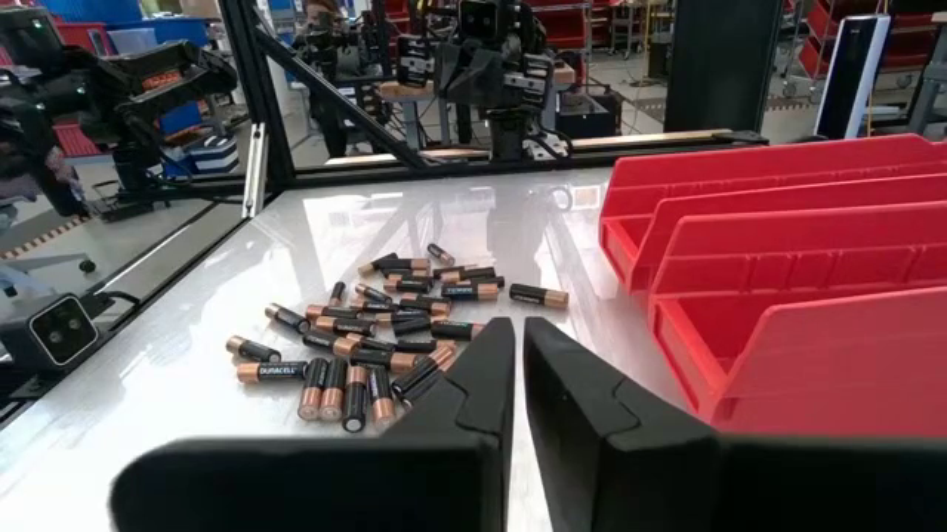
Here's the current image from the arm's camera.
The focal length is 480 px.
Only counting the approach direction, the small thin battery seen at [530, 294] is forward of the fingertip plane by 26.7 centimetres.
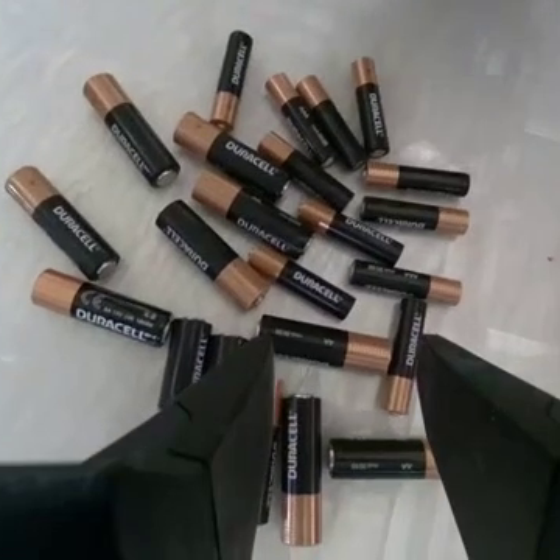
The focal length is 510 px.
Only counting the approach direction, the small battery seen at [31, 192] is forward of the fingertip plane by 8.5 centimetres.
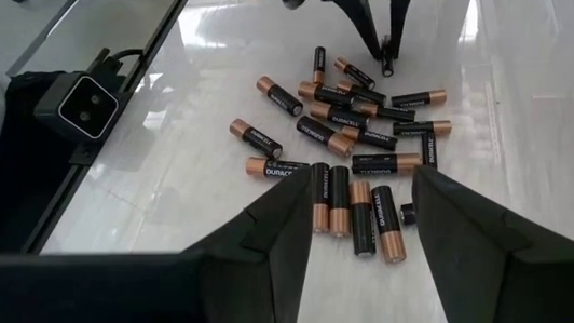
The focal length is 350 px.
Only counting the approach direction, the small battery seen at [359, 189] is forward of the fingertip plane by 11.3 centimetres.
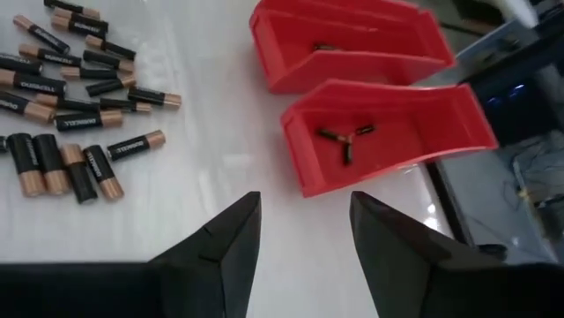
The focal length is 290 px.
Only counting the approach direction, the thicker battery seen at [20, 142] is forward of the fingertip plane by 10.8 centimetres.
